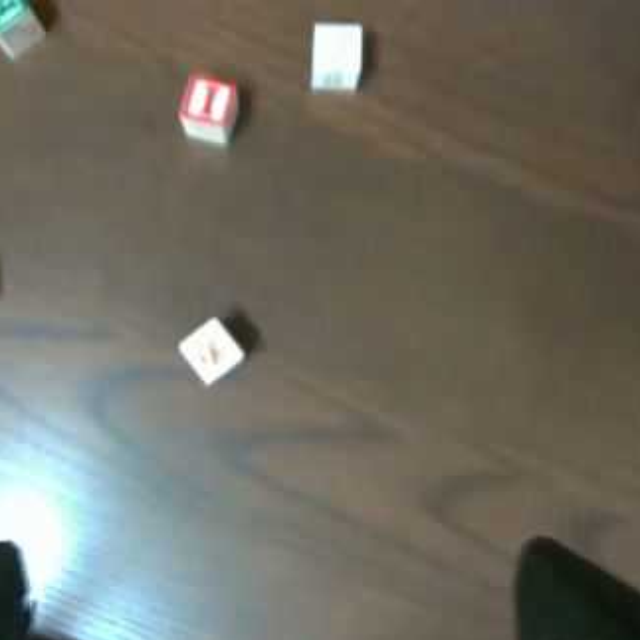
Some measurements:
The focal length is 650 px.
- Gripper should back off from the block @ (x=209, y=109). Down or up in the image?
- down
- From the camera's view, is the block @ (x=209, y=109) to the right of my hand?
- no
